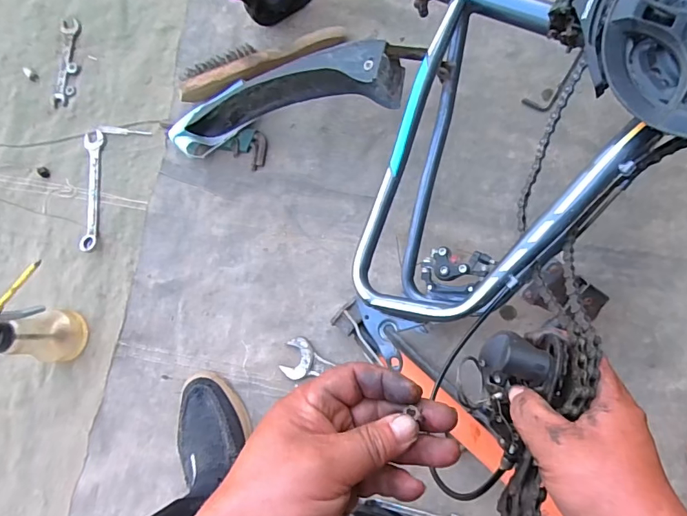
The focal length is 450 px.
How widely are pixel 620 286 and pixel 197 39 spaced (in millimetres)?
708

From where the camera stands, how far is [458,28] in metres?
0.503

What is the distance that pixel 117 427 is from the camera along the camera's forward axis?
0.715m

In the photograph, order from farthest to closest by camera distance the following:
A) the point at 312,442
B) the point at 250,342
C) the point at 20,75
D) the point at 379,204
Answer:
the point at 20,75, the point at 250,342, the point at 379,204, the point at 312,442

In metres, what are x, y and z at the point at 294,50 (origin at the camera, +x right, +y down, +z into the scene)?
(-0.068, -0.296, 0.652)

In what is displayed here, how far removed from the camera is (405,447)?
254 millimetres

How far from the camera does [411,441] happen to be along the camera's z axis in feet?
0.841

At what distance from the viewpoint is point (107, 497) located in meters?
0.699

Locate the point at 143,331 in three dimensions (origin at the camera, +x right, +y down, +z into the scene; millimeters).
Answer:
(-302, 111, 709)

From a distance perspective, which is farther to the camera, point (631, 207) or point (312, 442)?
point (631, 207)

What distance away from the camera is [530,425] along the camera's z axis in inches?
10.60

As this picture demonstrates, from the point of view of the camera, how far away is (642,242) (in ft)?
1.818

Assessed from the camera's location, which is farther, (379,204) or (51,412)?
(51,412)

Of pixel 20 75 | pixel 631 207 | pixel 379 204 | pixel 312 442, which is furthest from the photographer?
pixel 20 75

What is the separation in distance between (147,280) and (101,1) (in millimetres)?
459

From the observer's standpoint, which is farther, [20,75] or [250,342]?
[20,75]

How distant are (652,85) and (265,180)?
49.6cm

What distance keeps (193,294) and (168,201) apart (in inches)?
5.75

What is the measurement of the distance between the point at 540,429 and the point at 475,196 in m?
0.397

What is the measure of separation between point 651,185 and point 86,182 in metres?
0.827

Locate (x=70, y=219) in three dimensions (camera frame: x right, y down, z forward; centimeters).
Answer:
(-43.0, -6.1, 74.9)

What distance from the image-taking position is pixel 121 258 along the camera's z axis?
2.389 feet

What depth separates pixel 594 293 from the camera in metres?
0.498
